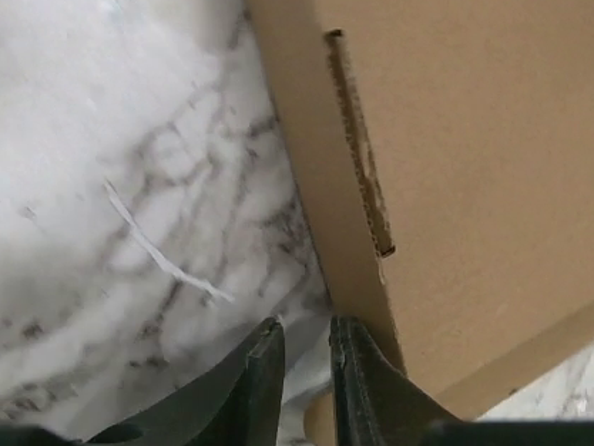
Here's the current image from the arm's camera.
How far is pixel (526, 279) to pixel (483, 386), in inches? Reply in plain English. About 1.4in, straight-line.
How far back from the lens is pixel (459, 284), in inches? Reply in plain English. That's 6.3in.
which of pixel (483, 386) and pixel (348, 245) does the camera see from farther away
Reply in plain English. The more distant is pixel (483, 386).
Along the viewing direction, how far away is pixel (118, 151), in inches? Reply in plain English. Maybe 5.2in.
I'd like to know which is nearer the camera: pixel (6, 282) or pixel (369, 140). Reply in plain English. Pixel (6, 282) is the nearer one.
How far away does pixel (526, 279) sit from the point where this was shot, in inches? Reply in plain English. Approximately 6.6in.
